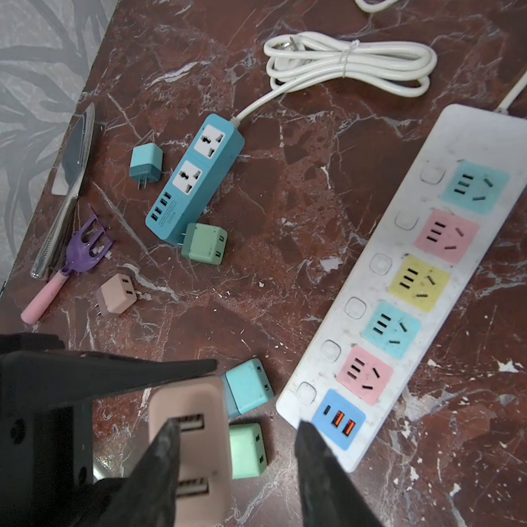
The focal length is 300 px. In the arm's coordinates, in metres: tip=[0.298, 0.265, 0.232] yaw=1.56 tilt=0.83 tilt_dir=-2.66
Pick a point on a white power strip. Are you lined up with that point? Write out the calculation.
White power strip: pixel (483, 150)
Spot straight below the gripper: (330, 375)
Error right in the image ≈ 0.135 m
Error up in the image ≈ 0.167 m
Image right, in the arm's axes = (cos(yaw), sin(yaw)) = (cos(1.56), sin(1.56)) = (0.011, 1.000)
Image up, in the arm's axes = (-sin(yaw), cos(yaw)) = (-1.000, 0.011)
Move = error right × image right + error up × image up = 0.135 × (0.011, 1.000) + 0.167 × (-1.000, 0.011) = (-0.166, 0.137) m
Target = tip + move = (0.298, 0.265) + (-0.166, 0.137) = (0.132, 0.402) m
Length of the move = √((-0.166)² + 0.137²) = 0.215 m
Lined up (within 0.02 m)? 0.215 ≥ 0.02, so no
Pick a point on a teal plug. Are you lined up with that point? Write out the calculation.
Teal plug: pixel (205, 238)
Spot straight below the gripper: (330, 375)
Error right in the image ≈ -0.132 m
Error up in the image ≈ 0.140 m
Image right, in the arm's axes = (cos(yaw), sin(yaw)) = (cos(1.56), sin(1.56)) = (0.011, 1.000)
Image up, in the arm's axes = (-sin(yaw), cos(yaw)) = (-1.000, 0.011)
Move = error right × image right + error up × image up = -0.132 × (0.011, 1.000) + 0.140 × (-1.000, 0.011) = (-0.141, -0.130) m
Target = tip + move = (0.298, 0.265) + (-0.141, -0.130) = (0.157, 0.135) m
Length of the move = √((-0.141)² + (-0.130)²) = 0.192 m
Lined up (within 0.02 m)? 0.192 ≥ 0.02, so no
